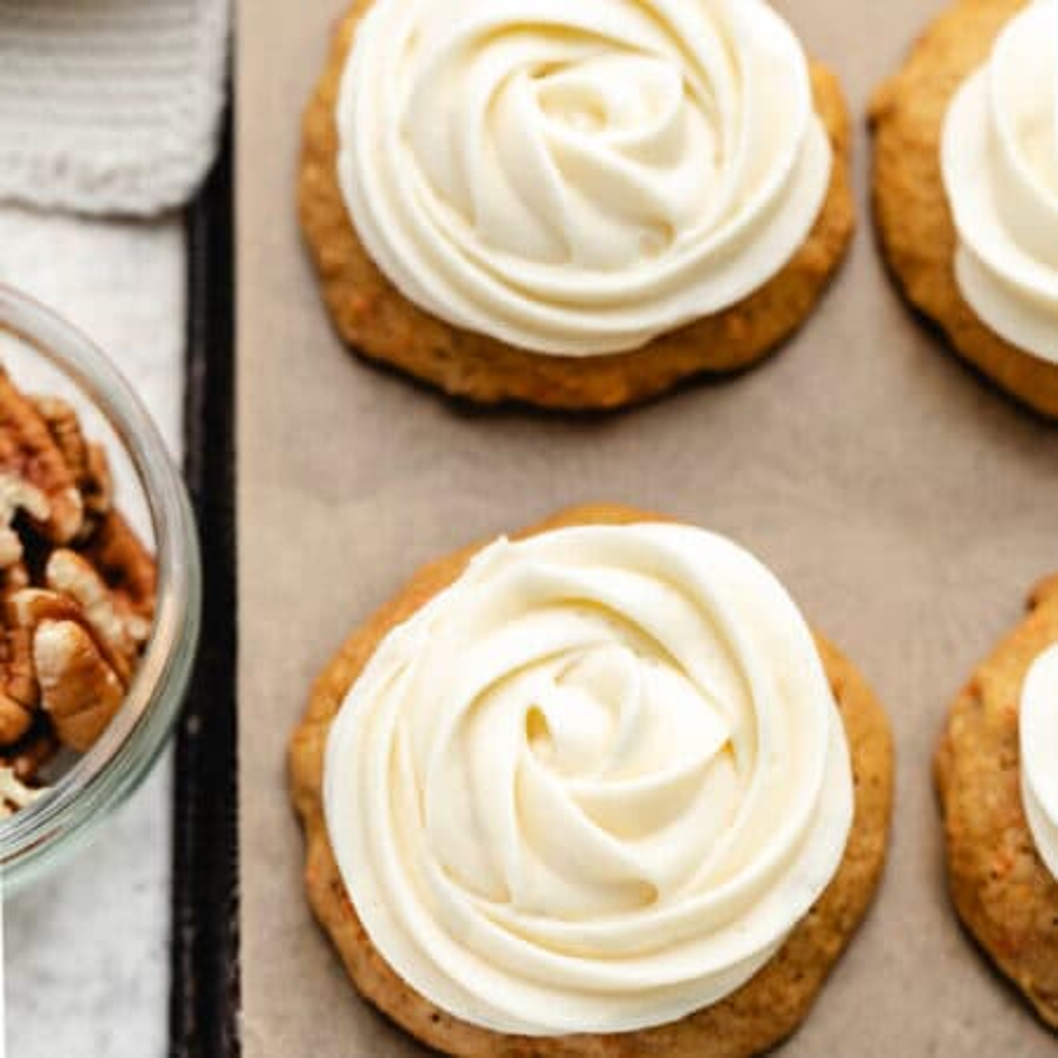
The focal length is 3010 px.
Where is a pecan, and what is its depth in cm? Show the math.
Location: (78, 459)
Edges: (52, 398), (104, 513)
Size in the image = sqrt((104 - 52)**2 + (513 - 398)**2) = 126 px
True size ~ 1.4 cm
Distance = focal length * true size / size in the image = 3010 * 1.4 / 126 = 33.4 cm
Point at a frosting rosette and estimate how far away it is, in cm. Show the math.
Location: (588, 779)
Edges: (377, 948), (800, 619)
Size in the image = sqrt((800 - 377)**2 + (948 - 619)**2) = 536 px
True size ~ 5.6 cm
Distance = focal length * true size / size in the image = 3010 * 5.6 / 536 = 31.4 cm
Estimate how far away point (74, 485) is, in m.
0.326
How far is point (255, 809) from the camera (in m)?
0.333
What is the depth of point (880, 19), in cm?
35.3
